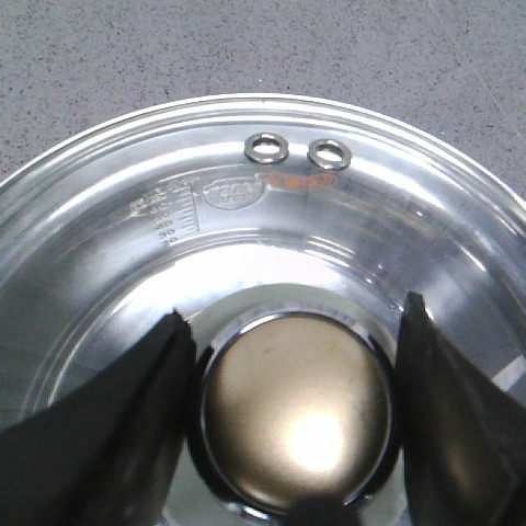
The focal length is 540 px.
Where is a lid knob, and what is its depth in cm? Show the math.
Pixel: (293, 422)
Opposite edges: (201, 427), (390, 396)
Size in the image = sqrt((390 - 201)^2 + (427 - 396)^2) = 192 px
Actual size ≈ 3.7 cm
Depth = focal length * actual size / size in the image = 540 * 3.7 / 192 = 10.4 cm
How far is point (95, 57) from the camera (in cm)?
37.9
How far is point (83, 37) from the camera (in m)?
0.386
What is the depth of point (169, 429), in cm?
10.0
